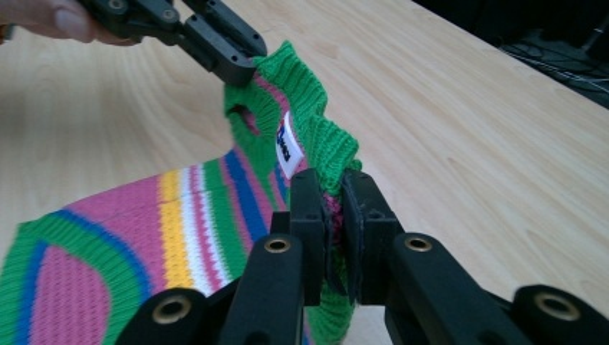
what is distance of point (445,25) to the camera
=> 40.1 centimeters
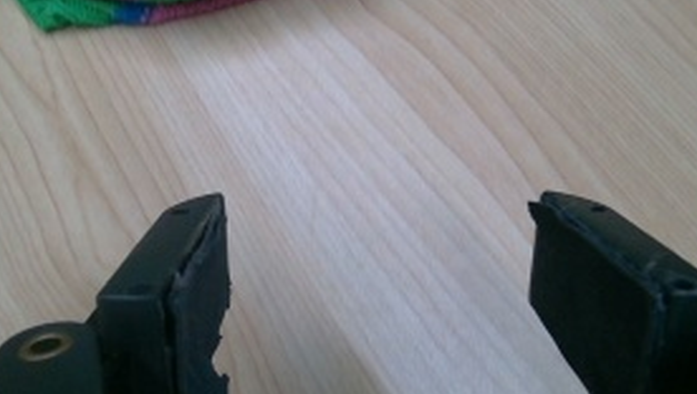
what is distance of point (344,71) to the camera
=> 17.9 centimeters
